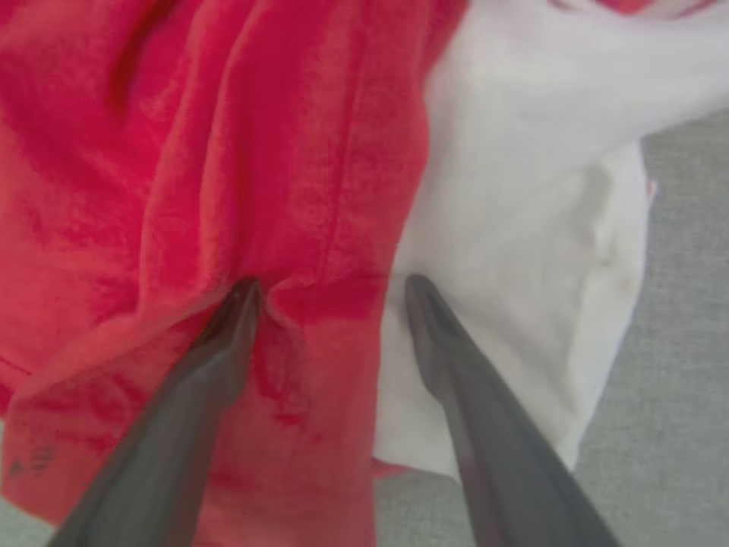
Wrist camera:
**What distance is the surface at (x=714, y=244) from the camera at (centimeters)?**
11 centimeters from the camera.

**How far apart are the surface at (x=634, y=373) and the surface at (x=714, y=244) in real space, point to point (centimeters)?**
I get 4 centimeters.

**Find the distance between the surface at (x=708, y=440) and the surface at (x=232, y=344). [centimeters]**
I'd say 14 centimeters.

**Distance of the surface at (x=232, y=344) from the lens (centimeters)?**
The surface at (x=232, y=344) sits about 8 centimeters away.

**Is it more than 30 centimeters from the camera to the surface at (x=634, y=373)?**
no

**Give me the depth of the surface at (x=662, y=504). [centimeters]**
11 centimeters or so.

